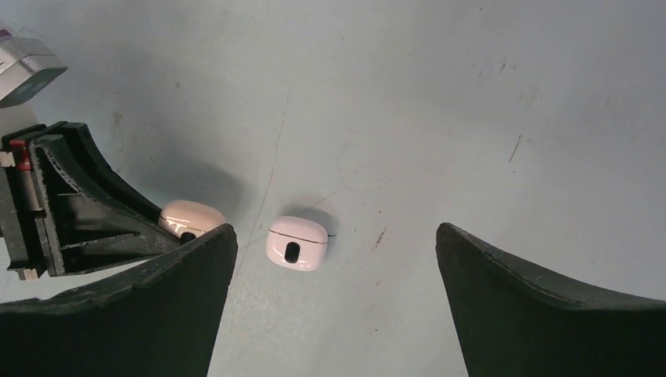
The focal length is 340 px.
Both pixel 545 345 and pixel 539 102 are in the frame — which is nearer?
pixel 545 345

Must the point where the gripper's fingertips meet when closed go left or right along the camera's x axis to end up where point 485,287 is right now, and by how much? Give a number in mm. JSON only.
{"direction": "right", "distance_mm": 44}

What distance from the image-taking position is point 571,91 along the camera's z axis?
28.3 cm

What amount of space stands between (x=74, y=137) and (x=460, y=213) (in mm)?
316

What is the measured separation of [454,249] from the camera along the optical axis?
0.125 metres

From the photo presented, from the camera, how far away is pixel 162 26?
323mm

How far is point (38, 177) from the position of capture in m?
0.216

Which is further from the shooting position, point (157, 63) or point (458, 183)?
point (157, 63)

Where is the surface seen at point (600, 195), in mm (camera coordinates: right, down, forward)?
(224, 5, 283)

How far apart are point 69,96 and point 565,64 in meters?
0.467

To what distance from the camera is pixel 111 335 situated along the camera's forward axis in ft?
0.224

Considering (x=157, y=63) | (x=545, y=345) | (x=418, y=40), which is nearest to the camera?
(x=545, y=345)

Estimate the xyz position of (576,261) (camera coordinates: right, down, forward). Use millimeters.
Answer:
(207, 63, 287)

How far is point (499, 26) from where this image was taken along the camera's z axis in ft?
0.944

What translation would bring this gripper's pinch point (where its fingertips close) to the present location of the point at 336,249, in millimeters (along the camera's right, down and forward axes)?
(1, 38, 162)

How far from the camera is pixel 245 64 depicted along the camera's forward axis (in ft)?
1.035

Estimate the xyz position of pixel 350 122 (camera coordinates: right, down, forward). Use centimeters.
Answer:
(1.3, -6.0, 30.6)

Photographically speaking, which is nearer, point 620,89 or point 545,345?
point 545,345

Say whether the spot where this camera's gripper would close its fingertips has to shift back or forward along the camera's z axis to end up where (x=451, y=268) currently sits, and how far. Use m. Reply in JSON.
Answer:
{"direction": "back", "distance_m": 0.023}

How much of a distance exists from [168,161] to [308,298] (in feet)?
0.618

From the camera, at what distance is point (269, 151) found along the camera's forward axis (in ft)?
1.035

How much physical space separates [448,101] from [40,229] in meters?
0.324

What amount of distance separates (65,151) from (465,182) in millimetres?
305

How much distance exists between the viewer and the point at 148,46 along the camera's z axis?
32.6 centimetres

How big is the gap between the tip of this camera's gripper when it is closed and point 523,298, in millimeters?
85

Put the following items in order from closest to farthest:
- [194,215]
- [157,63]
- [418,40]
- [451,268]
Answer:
1. [451,268]
2. [194,215]
3. [418,40]
4. [157,63]

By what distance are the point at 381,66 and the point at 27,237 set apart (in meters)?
0.295
